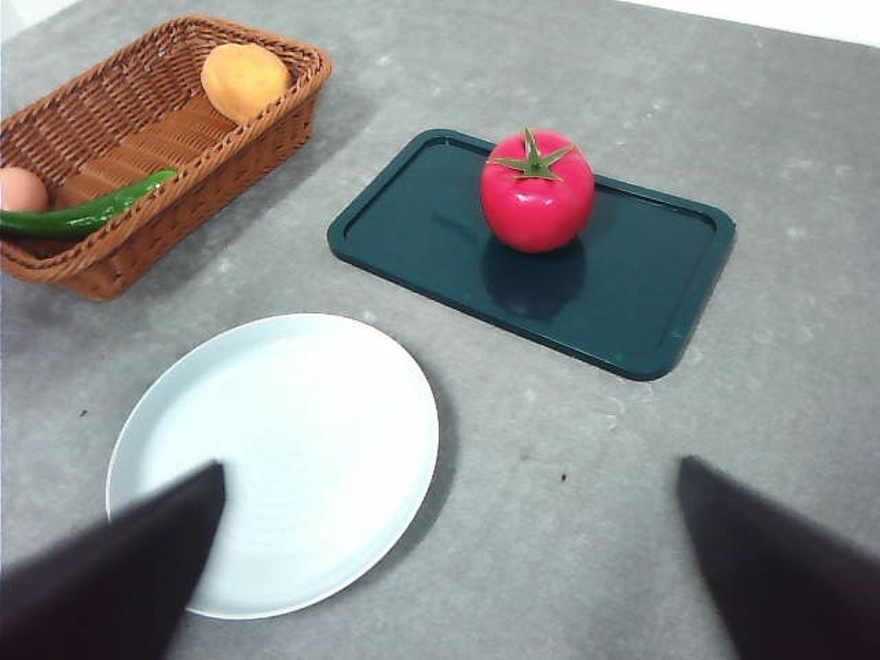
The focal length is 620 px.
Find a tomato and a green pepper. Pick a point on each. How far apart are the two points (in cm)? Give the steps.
Tomato: pixel (535, 193), depth ~ 39.6 cm
Green pepper: pixel (84, 217), depth ~ 45.1 cm
Gap across the image ~ 31.9 cm
Depth gap = 45.1 - 39.6 = 5.5 cm
Straight-line distance = sqrt(gap across the image**2 + depth gap**2) = sqrt(31.9**2 + 5.5**2) = 32.4 cm
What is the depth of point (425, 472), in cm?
33.8
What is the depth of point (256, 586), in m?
0.314
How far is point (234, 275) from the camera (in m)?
0.458
